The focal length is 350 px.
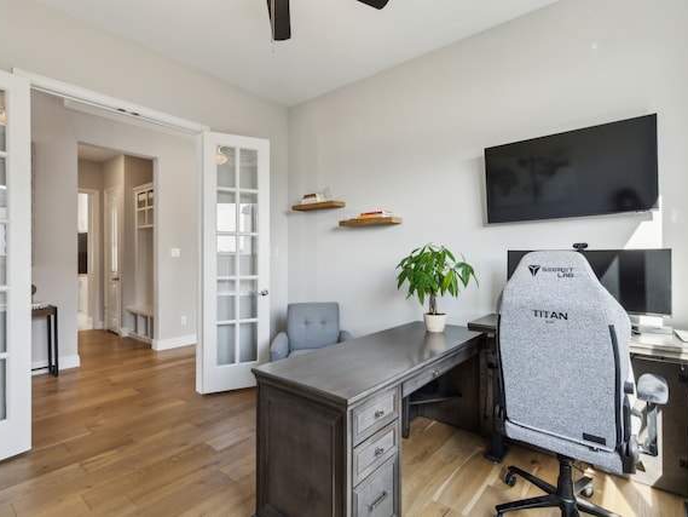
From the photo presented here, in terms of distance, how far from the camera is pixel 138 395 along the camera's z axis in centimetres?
320

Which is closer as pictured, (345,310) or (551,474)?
(551,474)

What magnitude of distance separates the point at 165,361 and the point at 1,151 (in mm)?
2737

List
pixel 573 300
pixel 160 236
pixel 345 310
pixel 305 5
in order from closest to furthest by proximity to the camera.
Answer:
1. pixel 573 300
2. pixel 305 5
3. pixel 345 310
4. pixel 160 236

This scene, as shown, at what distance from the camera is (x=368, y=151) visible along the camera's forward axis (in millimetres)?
3281

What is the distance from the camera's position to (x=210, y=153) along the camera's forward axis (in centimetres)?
323

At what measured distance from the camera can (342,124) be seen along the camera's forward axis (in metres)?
3.48

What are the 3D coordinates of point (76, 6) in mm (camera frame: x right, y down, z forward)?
(-1760, -1660, 2402)

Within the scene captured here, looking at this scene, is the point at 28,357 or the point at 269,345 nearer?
the point at 28,357

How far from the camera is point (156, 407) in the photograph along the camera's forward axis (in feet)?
9.65

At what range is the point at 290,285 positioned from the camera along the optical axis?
12.9ft

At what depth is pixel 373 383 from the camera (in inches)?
56.9

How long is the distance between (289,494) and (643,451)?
4.83 feet

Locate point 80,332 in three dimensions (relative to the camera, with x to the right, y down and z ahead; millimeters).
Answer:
(-4184, 1172, 5789)

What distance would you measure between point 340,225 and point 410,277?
114 cm

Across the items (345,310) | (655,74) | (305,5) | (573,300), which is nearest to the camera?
(573,300)

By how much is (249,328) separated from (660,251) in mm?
3165

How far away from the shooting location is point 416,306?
9.61ft

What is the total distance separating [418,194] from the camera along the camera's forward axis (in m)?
2.92

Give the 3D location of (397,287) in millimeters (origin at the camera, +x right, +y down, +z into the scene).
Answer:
(451, 243, 2969)

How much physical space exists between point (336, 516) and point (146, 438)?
173 centimetres

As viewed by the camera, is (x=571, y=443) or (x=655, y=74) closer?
(x=571, y=443)

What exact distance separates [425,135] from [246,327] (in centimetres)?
240
